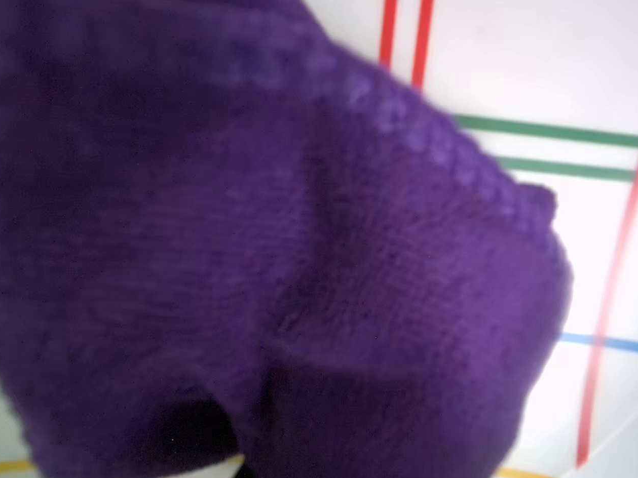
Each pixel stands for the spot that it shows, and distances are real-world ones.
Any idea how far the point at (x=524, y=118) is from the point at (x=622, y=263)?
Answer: 6 cm
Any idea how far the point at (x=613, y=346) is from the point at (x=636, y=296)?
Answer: 2 cm
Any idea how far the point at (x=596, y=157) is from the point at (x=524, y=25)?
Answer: 4 cm
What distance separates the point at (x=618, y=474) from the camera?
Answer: 32 cm
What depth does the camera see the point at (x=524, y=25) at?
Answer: 8 cm
